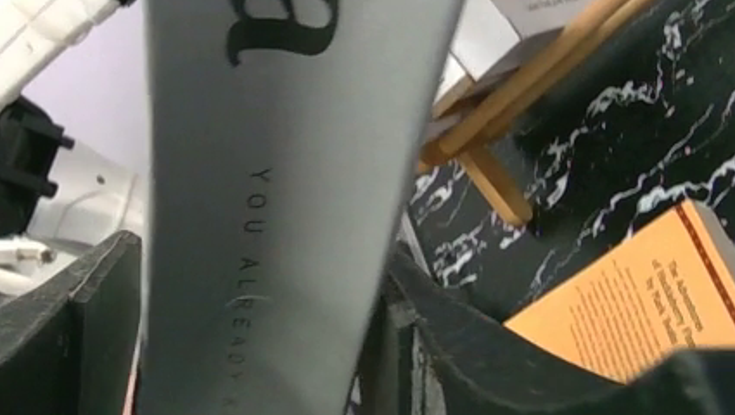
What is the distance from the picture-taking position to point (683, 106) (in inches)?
20.37

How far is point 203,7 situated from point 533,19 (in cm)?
42.3

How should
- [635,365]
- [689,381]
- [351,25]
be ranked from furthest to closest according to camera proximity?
[635,365] > [351,25] > [689,381]

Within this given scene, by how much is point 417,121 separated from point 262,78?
0.067 feet

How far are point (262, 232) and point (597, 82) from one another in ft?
1.770

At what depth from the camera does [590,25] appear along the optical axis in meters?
0.489

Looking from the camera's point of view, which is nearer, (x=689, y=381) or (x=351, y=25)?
(x=689, y=381)

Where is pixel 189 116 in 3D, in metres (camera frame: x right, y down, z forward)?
(-0.022, -0.011, 0.091)

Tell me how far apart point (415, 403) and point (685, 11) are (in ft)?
1.767

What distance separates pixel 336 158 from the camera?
0.098 meters

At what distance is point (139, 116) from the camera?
0.845m

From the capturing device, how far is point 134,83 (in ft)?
2.697

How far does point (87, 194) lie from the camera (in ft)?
1.753

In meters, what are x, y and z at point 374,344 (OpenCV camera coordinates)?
(0.001, 0.020, 0.110)

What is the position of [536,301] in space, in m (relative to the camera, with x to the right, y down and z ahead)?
(0.112, 0.062, 0.524)

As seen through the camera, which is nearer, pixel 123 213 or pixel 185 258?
pixel 185 258

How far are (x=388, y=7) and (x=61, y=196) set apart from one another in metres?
0.491

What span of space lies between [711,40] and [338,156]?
491mm

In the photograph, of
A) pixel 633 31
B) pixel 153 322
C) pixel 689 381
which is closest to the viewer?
pixel 689 381

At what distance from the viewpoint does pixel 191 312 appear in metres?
0.112

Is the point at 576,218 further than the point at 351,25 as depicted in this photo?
Yes

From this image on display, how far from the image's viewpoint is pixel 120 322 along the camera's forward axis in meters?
0.123

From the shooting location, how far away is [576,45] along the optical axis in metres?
0.502
